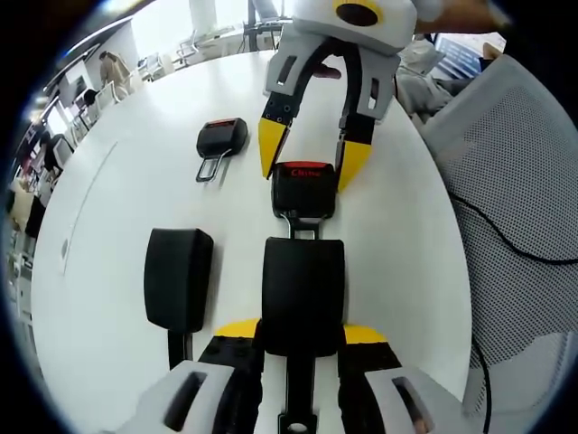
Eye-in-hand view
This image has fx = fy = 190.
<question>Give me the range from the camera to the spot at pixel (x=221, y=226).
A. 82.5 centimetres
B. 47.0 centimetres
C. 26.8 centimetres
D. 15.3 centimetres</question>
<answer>D</answer>
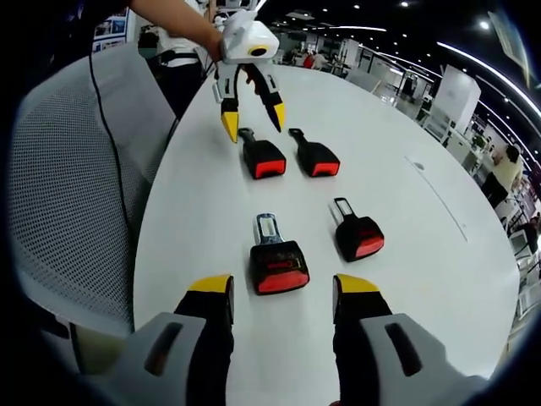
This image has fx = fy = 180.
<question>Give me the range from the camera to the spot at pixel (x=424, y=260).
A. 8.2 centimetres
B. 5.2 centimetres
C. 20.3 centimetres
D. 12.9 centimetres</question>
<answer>C</answer>
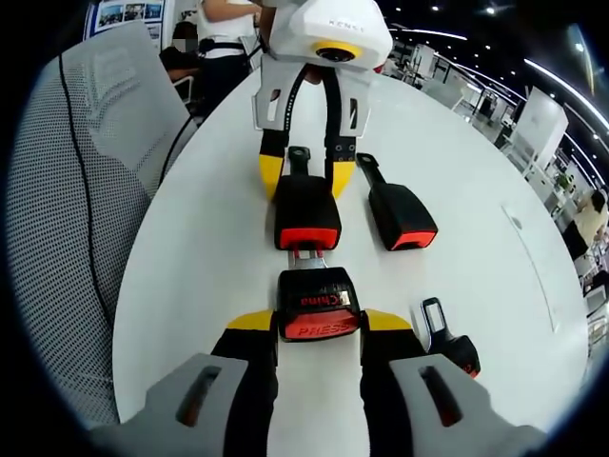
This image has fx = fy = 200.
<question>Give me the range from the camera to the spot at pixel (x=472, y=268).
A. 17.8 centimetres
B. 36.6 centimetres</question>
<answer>A</answer>
